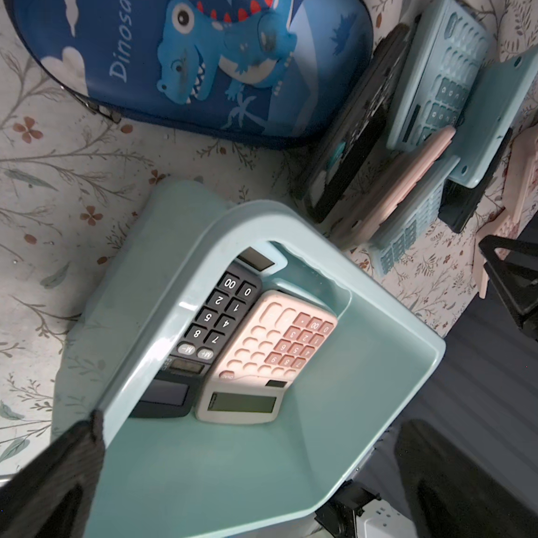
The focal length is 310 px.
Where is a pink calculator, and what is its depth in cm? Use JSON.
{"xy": [288, 327], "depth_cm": 31.7}
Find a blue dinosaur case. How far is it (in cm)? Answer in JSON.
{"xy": [238, 58], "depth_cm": 19.2}
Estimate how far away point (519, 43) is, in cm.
37.2
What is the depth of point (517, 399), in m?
0.639
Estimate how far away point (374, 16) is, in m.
0.268
